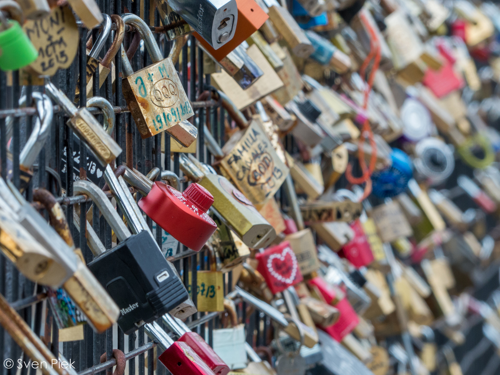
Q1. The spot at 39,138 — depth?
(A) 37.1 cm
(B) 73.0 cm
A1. (A) 37.1 cm

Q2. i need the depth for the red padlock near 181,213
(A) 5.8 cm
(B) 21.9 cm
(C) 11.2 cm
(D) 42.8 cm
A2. (D) 42.8 cm

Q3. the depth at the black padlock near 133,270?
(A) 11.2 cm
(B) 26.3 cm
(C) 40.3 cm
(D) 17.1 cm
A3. (C) 40.3 cm

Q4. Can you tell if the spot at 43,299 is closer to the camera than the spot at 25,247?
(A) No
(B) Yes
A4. (A) No

